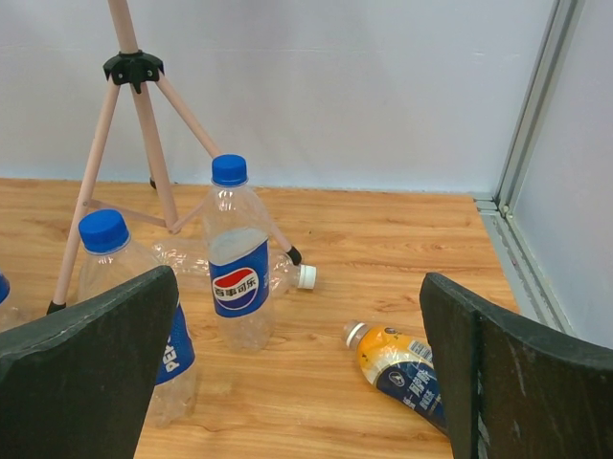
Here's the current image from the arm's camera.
<question>In a depth visualization where nearer surfaces are drawn brighter, which would appear darker, the white cap at (x=306, y=279) or the blue cap at (x=103, y=229)?
a: the blue cap b: the white cap</question>
<answer>b</answer>
<question>Facing the lens head-on, would the blue cap at (x=103, y=229) be off to your left or right?
a: left b: right</question>
<answer>b</answer>
<question>With y measured upward from the image's bottom edge, which of the yellow bottle at (x=394, y=356) or the blue cap at (x=103, y=229) comes first when sorting by y ascending?
a: the blue cap b: the yellow bottle</question>
<answer>b</answer>
<question>If you scatter-plot the objects' pixel coordinates on matplotlib's default y-up axes without inverting them, which of the white cap at (x=306, y=279) or the yellow bottle at (x=394, y=356) is plotted lower?
a: the white cap b: the yellow bottle</question>
<answer>a</answer>
